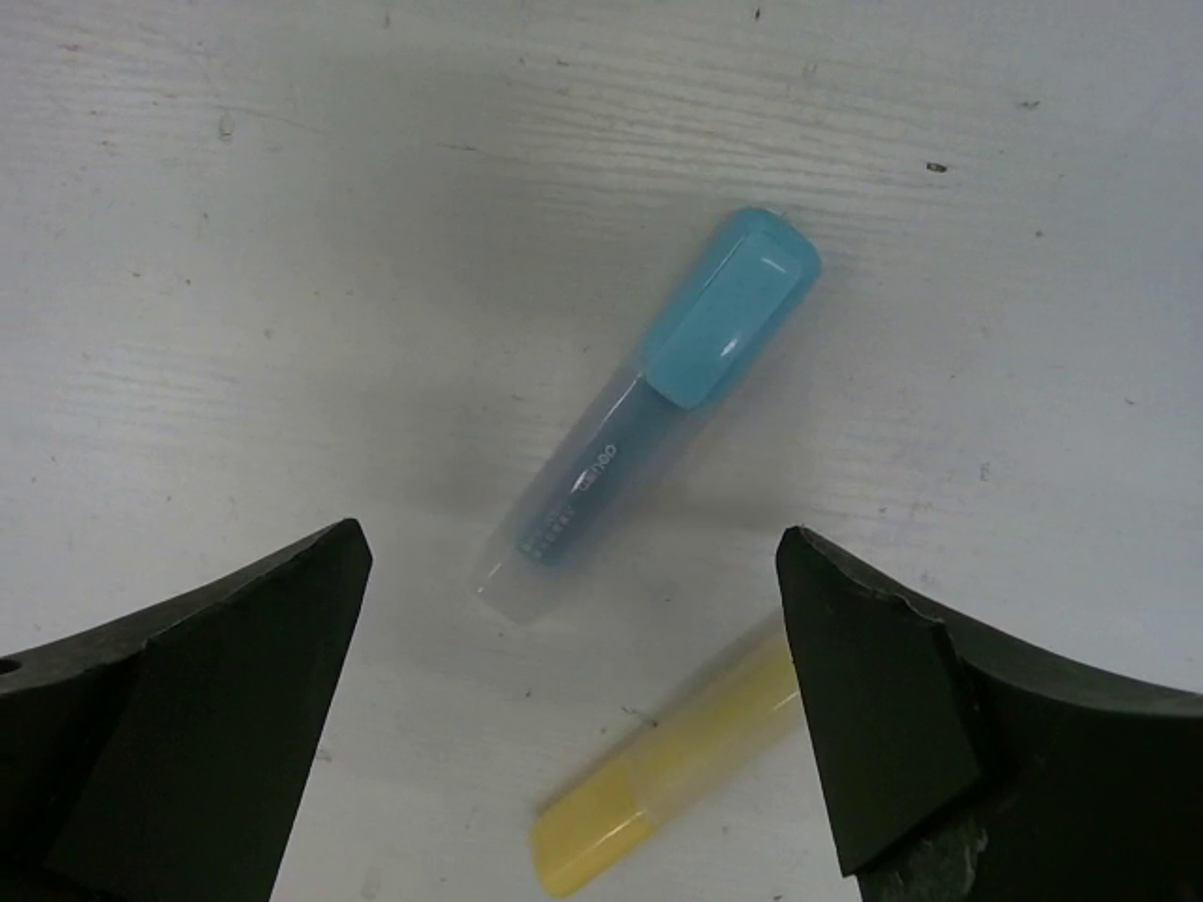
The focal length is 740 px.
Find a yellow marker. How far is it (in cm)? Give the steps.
Pixel: (745, 709)
Opposite edges: (644, 734), (694, 799)
Apparent size = √((694 − 644)² + (799 − 734)²) = 82 px
Physical size ≈ 2.2 cm
Distance from the camera = focal length × physical size ÷ apparent size = 740 × 2.2 ÷ 82 = 19.9 cm
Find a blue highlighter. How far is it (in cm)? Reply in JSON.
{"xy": [758, 267], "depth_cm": 15.7}
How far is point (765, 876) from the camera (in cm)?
22.6
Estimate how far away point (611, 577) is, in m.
0.200
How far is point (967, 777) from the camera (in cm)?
7.3
